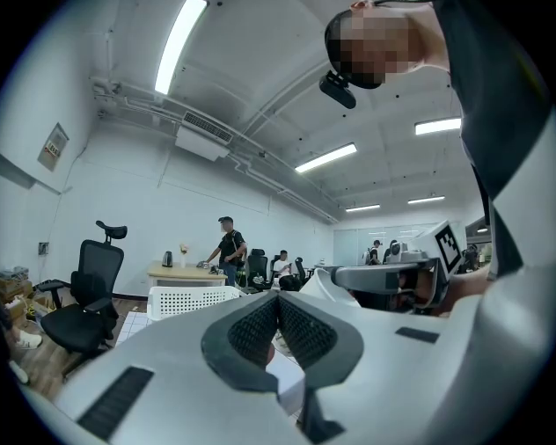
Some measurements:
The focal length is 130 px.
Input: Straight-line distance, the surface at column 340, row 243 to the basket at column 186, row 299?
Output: around 5.93 metres
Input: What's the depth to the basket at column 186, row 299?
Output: around 0.43 metres
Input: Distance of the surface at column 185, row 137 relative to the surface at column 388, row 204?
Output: around 6.57 metres
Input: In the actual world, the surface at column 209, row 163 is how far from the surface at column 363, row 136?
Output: around 3.44 metres
